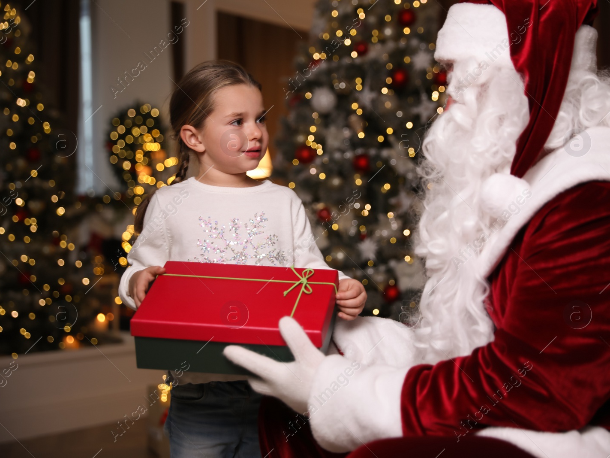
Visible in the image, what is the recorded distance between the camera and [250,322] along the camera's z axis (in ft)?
3.63

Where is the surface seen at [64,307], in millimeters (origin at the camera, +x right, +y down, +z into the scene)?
(-1632, 537, 3608)

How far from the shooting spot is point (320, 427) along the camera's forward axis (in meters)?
1.06

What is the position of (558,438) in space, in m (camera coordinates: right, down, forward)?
(0.46, 0.38, 0.94)

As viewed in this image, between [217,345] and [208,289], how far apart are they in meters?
0.13

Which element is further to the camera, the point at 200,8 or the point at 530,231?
the point at 200,8

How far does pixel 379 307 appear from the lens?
3.36m

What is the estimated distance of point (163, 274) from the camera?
4.10 feet

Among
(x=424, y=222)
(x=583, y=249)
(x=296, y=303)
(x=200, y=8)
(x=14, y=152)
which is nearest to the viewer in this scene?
(x=583, y=249)

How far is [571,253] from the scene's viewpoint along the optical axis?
97cm

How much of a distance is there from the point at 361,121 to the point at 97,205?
2.54 meters

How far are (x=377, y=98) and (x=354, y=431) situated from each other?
8.77 feet

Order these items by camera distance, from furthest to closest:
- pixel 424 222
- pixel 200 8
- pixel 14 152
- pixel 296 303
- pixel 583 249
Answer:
pixel 200 8
pixel 14 152
pixel 424 222
pixel 296 303
pixel 583 249

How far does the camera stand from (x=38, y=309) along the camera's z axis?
3524 mm

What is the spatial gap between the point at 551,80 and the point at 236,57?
5297mm

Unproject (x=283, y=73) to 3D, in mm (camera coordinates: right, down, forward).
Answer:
(-259, -1925, 6499)

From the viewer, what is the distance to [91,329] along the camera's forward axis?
13.0ft

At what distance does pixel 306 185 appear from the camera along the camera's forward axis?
11.6 feet

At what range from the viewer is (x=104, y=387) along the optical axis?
3719mm

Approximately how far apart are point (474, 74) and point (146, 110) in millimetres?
4850

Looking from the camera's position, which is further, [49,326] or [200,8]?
[200,8]

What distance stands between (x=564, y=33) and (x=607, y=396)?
74cm

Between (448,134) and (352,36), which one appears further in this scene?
(352,36)
